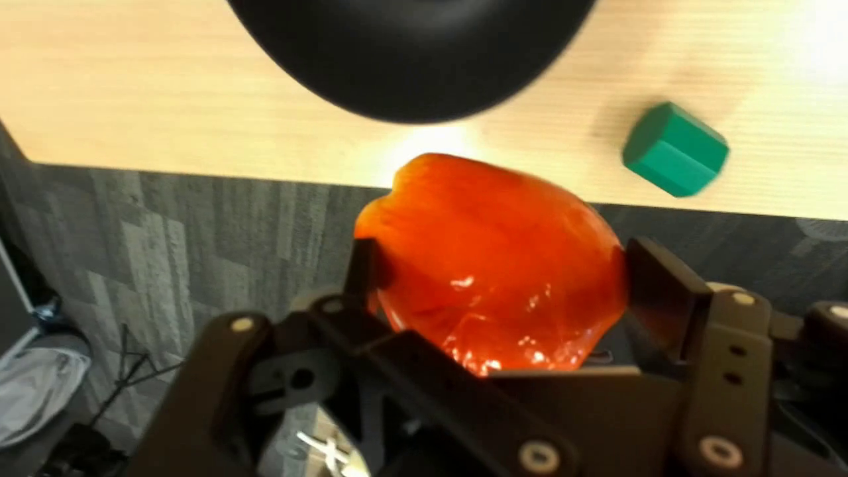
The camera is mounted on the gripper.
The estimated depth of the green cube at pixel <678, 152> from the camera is 25.6 cm.
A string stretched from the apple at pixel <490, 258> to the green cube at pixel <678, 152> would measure 17.4 cm.
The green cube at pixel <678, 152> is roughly 5.4 cm across.
